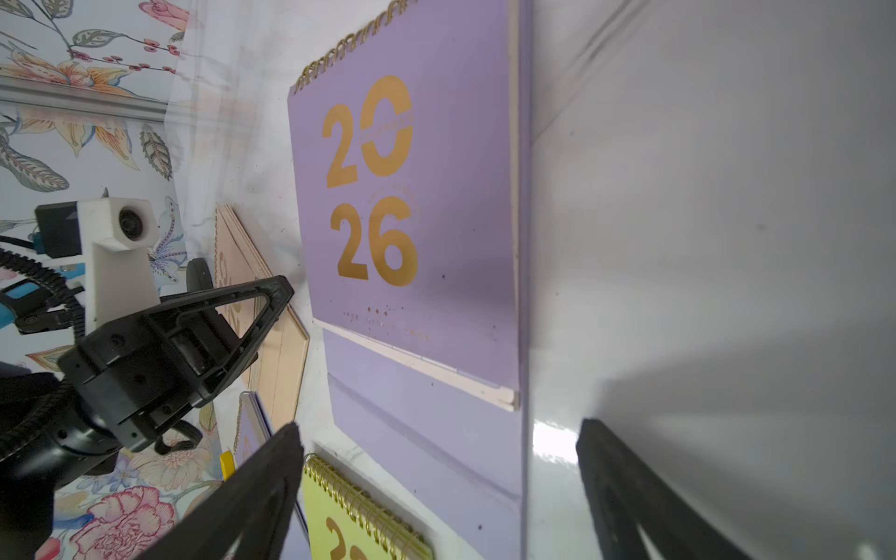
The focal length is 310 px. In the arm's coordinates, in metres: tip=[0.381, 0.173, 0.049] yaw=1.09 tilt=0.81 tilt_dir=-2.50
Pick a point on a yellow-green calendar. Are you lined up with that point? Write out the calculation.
Yellow-green calendar: pixel (356, 529)
Where the gripper would land if it went straight down: (503, 399)
Gap right in the image ≈ -0.098 m
Gap up in the image ≈ -0.119 m
Image right, in the arm's axes = (cos(yaw), sin(yaw)) = (cos(1.09), sin(1.09)) = (0.462, 0.887)
Image up, in the arm's axes = (-sin(yaw), cos(yaw)) = (-0.887, 0.462)
Move = gap right · image right + gap up · image up = -0.098 · (0.462, 0.887) + (-0.119) · (-0.887, 0.462) = (0.060, -0.142) m
New position = tip + move = (0.381, 0.173) + (0.060, -0.142) = (0.441, 0.031) m
Distance to move = √(0.060² + (-0.142)²) = 0.154 m
Lined up (within 0.02 m)? 0.154 ≥ 0.02, so no
